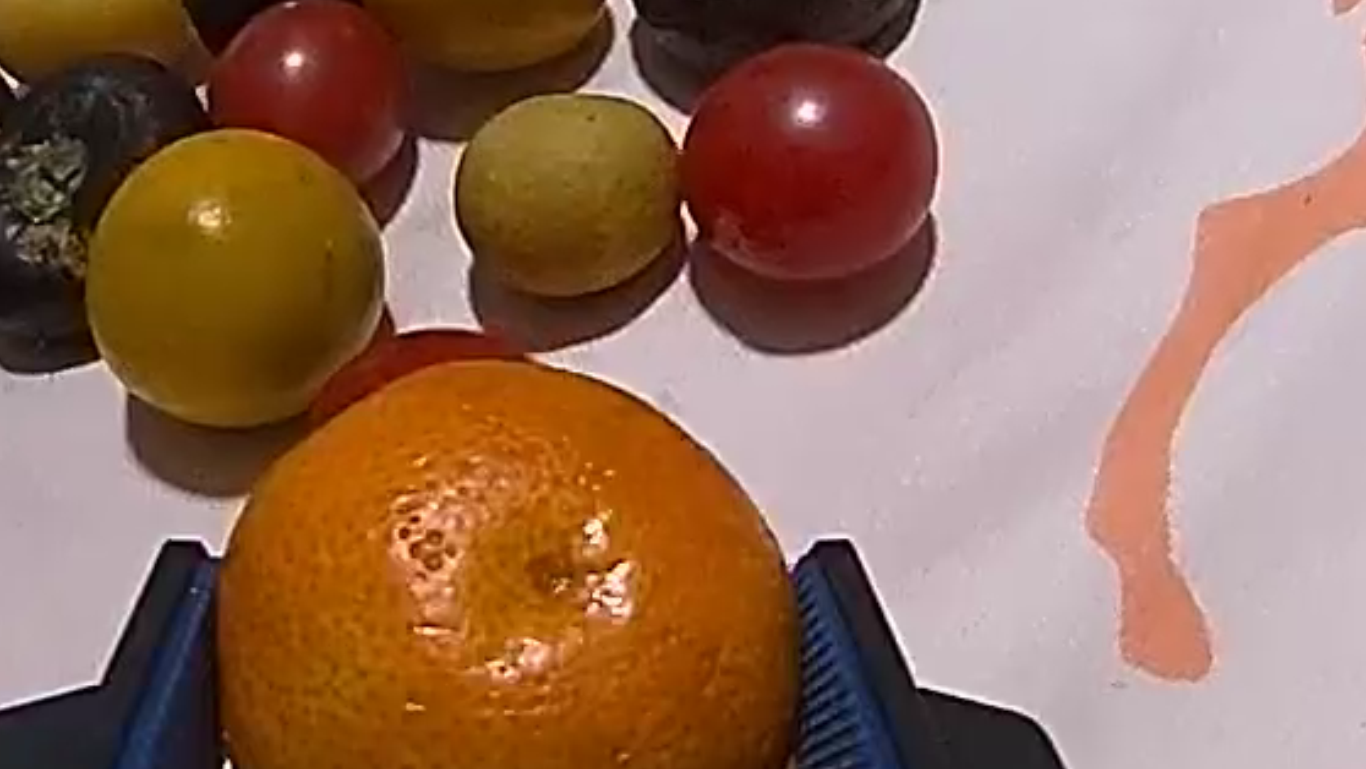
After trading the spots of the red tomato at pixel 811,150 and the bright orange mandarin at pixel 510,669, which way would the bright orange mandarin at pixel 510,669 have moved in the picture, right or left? right
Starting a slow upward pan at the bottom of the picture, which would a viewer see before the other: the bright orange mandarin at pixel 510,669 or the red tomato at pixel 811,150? the bright orange mandarin
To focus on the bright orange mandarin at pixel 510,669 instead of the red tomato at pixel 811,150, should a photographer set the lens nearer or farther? nearer
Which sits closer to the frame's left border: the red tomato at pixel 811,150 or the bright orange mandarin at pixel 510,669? the bright orange mandarin
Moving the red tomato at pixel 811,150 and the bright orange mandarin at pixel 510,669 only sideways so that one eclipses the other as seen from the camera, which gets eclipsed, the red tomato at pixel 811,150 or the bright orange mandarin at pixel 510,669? the red tomato
